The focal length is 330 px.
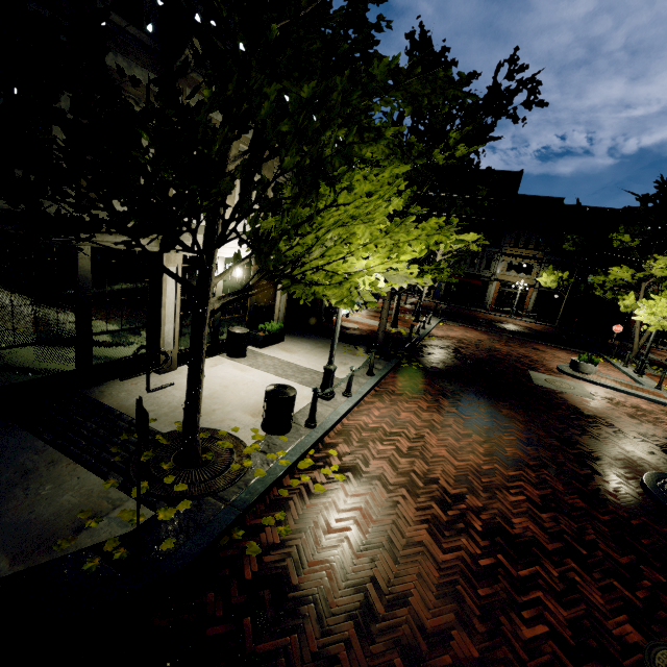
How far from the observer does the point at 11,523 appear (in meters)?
3.93

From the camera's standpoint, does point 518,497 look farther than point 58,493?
Yes

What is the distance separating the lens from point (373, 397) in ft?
30.9

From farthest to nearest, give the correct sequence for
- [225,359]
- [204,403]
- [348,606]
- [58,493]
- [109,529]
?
[225,359]
[204,403]
[58,493]
[109,529]
[348,606]

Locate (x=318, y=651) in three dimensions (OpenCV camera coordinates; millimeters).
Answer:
(-149, 3149, 3299)

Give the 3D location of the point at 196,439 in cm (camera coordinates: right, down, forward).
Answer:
(-216, 166, 525)

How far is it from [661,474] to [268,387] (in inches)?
351

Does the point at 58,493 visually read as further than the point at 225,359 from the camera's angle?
No

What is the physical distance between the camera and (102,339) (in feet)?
23.9

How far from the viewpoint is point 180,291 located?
8.46 metres

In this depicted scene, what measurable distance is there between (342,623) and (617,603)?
12.1ft

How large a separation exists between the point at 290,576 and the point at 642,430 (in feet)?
38.5

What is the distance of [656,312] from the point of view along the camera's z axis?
1435cm

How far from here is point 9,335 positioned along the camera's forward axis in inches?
228

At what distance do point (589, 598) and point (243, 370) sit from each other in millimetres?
8134

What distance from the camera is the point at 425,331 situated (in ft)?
61.9

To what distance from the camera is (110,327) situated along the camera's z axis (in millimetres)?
7375

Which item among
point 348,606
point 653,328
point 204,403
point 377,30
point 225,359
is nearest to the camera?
point 348,606

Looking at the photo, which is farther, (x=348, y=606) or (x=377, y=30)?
(x=377, y=30)

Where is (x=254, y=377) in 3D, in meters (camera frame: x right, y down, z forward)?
(-2.14, 1.20, 9.06)

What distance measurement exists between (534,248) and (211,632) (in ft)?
134

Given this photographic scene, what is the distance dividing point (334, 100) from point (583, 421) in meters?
11.7

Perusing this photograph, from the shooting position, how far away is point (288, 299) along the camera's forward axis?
14.1m
